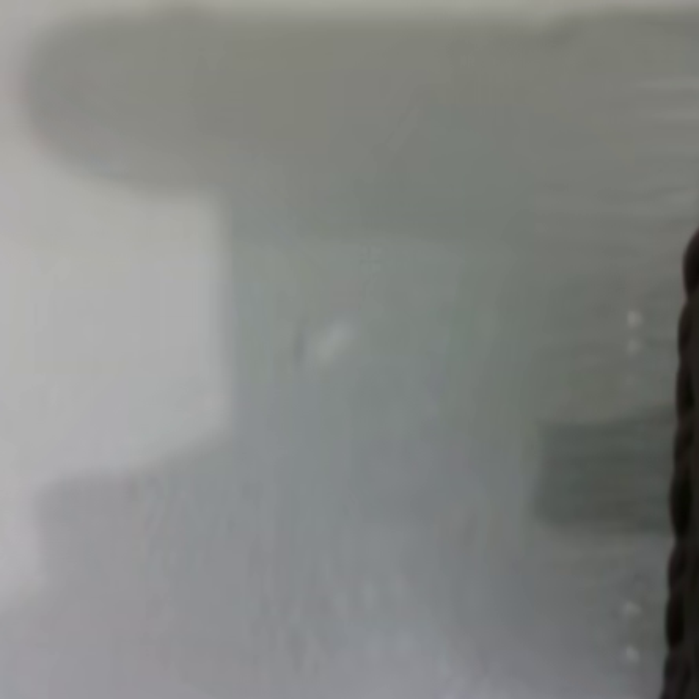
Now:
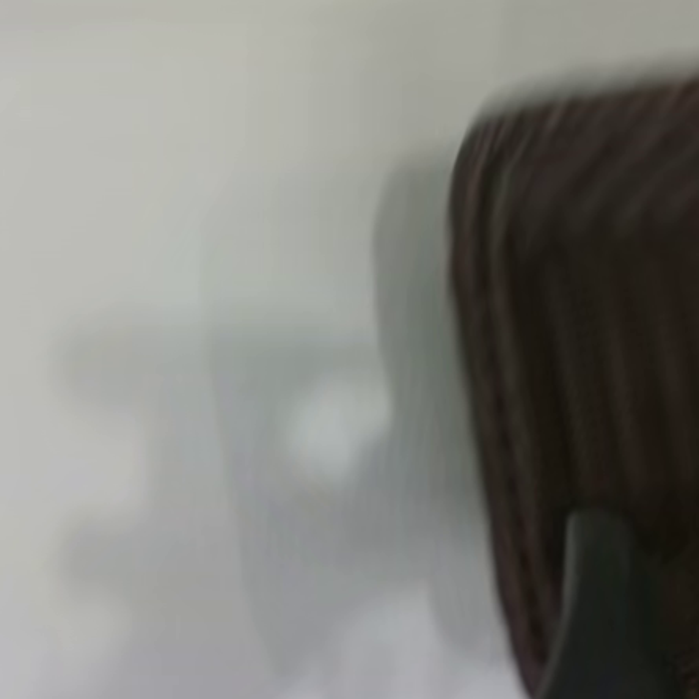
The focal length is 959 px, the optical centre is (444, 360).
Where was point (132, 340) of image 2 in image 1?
[59, 225]
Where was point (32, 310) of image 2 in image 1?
out of view
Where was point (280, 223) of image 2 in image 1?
[394, 9]
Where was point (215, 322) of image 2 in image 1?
[237, 209]
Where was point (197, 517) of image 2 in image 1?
[165, 590]
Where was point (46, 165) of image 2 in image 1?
out of view
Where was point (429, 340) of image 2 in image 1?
[658, 292]
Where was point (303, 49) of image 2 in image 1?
out of view
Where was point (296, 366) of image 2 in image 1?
[390, 317]
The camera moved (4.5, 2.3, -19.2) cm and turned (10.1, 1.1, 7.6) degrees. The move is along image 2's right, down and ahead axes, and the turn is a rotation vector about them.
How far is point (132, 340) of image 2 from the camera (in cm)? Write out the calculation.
In image 1: (59, 225)
Lens distortion: small
Corrected for the turn = (59, 225) rotated by (-10.1, -1.1, -7.6) degrees = (36, 447)
Disparity in y = 447 − 340 = 107 px
Pixels from centre = 447 − 360 = 87 px
Depth = (focal length × move down − pixels from centre × move ahead) ÷ disparity = (959 × 2.3 − 87 × (-19.2)) ÷ 107 = (2205.7 − (-1670.4)) ÷ 107 = 3876.1 ÷ 107 = 36.2 cm
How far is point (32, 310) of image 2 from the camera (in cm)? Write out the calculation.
In image 1: out of view, so can't triangulate
Depth ≈ 35.5 cm
